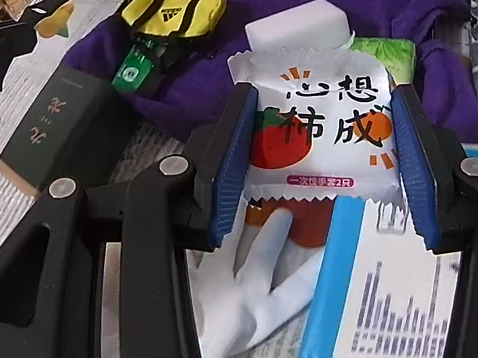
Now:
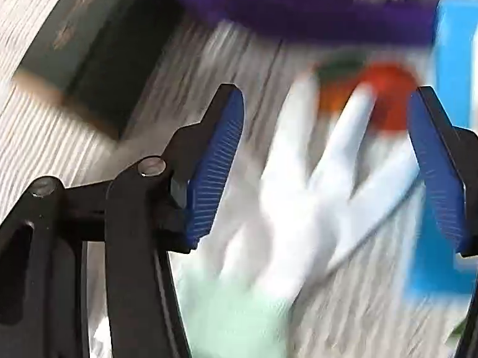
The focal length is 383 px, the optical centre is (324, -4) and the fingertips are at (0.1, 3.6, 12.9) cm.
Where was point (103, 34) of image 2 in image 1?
[73, 135]
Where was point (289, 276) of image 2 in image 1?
[216, 349]
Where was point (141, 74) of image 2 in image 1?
[104, 171]
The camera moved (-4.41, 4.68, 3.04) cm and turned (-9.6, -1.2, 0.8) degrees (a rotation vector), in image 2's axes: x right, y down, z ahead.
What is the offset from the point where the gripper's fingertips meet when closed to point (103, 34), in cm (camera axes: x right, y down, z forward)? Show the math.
Same point in image 1: (73, 135)
Lens distortion: too large to triangulate
Depth by eye ≈ 21.6 cm
Right of the camera ≈ -14.2 cm
Down from the camera ≈ 2.4 cm
From the fingertips = (right, down, depth) − fingertips = (-14.2, 2.4, 21.6) − (0.1, 3.6, 12.9) = (-14.3, -1.2, 8.7) cm
If I closed now, would that point be between the fingertips? no
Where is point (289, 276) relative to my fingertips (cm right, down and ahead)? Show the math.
Same point in image 1: (216, 349)
Lens distortion: too large to triangulate
Depth by eye ≈ 16.8 cm
Right of the camera ≈ -1.9 cm
Down from the camera ≈ 15.3 cm
From the fingertips = (right, down, depth) − fingertips = (-1.9, 15.3, 16.8) − (0.1, 3.6, 12.9) = (-2.0, 11.7, 3.9) cm
If I closed now, would that point be between the fingertips? no
